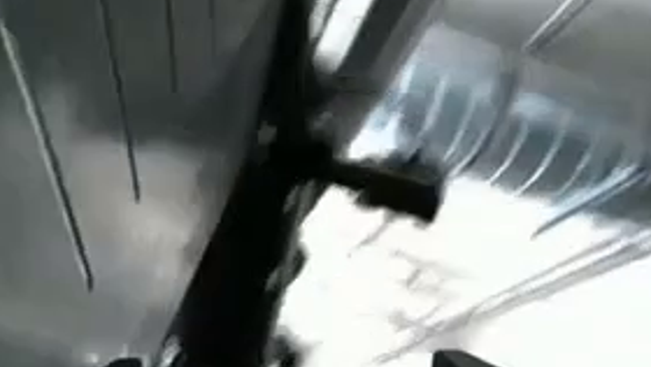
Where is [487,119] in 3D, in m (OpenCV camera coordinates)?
(0.517, -0.203, 2.588)

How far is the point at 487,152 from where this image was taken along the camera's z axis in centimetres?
257.8

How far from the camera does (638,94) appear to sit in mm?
2734

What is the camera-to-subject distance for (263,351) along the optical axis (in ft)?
1.286

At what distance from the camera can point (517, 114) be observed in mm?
2616

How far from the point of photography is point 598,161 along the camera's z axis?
266.3cm

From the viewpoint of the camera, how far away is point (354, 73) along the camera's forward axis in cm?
176.4

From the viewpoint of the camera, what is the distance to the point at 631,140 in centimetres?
269.1

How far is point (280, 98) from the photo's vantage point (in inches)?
13.85

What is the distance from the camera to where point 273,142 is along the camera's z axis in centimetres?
35.7

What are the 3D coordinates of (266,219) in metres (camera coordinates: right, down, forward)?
(-0.030, 0.018, 0.365)

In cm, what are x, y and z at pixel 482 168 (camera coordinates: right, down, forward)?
(50.2, -4.4, 257.0)
